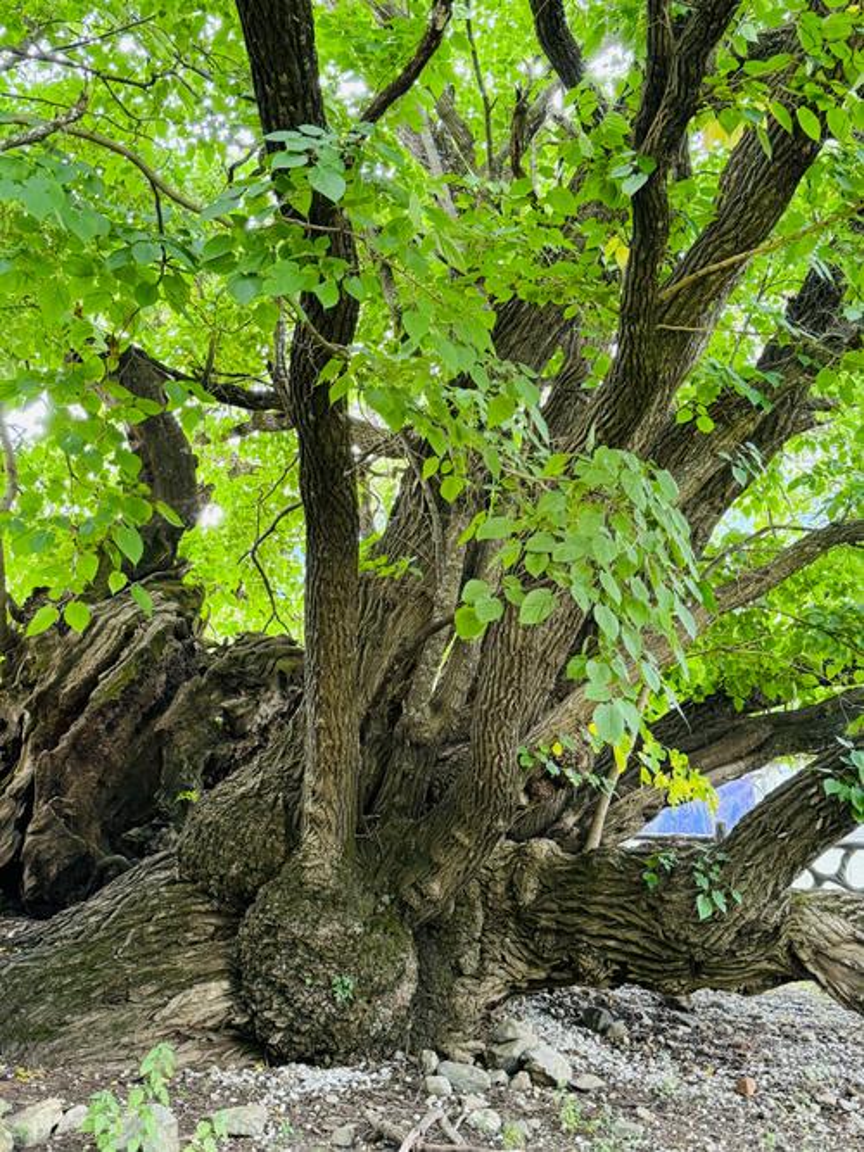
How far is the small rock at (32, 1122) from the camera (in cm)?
264.6
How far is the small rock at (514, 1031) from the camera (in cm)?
391.0
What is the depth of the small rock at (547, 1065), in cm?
363.3
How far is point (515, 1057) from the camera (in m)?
3.744
